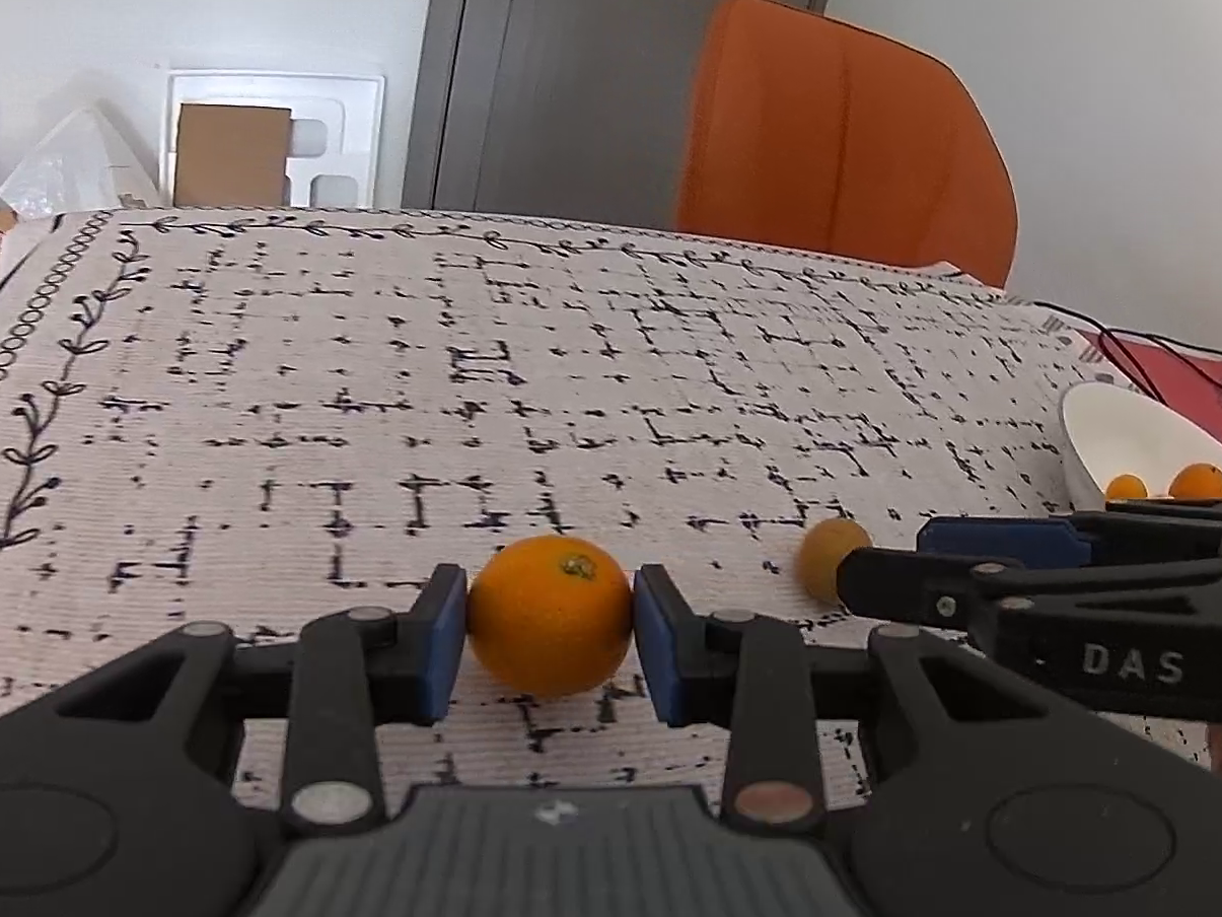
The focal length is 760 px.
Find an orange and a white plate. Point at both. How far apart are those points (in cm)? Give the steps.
Orange: at (548, 607), depth ~ 14.6 cm
White plate: at (1110, 428), depth ~ 32.6 cm
Difference in the image plane ~ 30.2 cm
Depth difference = 32.6 - 14.6 = 18.0 cm
Total distance = sqrt(difference in the image plane**2 + depth difference**2) = sqrt(30.2**2 + 18.0**2) = 35.2 cm
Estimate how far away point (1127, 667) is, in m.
0.102
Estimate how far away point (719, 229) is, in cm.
64.4
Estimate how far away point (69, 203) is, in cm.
120.2
